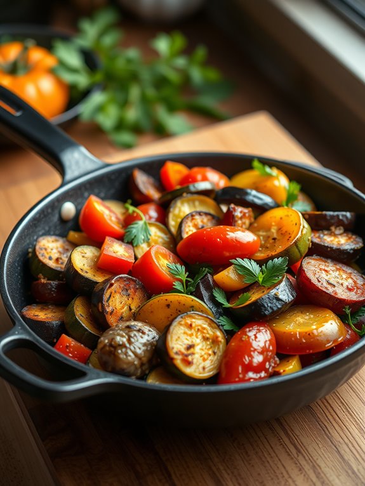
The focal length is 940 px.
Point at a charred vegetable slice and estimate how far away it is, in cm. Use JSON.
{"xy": [306, 330], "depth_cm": 61.8}
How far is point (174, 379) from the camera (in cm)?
60.3
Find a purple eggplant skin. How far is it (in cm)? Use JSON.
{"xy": [245, 198], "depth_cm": 70.9}
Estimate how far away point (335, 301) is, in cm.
64.2
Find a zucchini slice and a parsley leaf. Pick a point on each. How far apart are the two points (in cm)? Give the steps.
Zucchini slice: pixel (169, 309), depth ~ 63.2 cm
Parsley leaf: pixel (261, 272), depth ~ 64.9 cm
Difference in the image plane ~ 6.8 cm
Depth difference = 64.9 - 63.2 = 1.7 cm
Distance = sqrt(difference in the image plane**2 + depth difference**2) = sqrt(6.8**2 + 1.7**2) = 7.0 cm
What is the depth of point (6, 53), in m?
1.035
